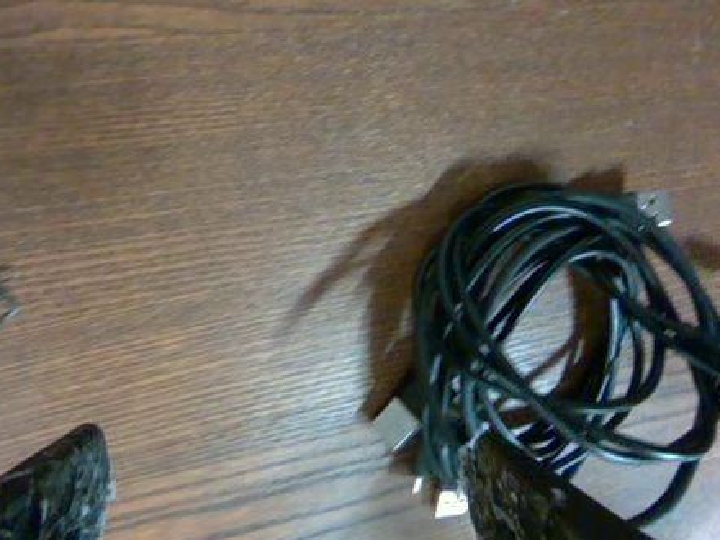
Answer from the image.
Question: Tell me the distance between the camera and pixel column 509, row 95.
Answer: about 18.1 centimeters

Question: How far from the camera would you say pixel column 331, row 175 is?
Answer: about 16.1 centimeters

Question: What distance is pixel column 342, row 369 from the camera at?
Answer: about 17.5 centimeters

Question: Distance of pixel column 316, row 373 from the lens?
Answer: about 17.1 centimeters

Question: Would pixel column 315, row 167 be more than 30 centimeters from the camera in this shot?
Answer: no

Question: How far away from the viewer does pixel column 439, row 355 sit?
Answer: about 16.7 centimeters

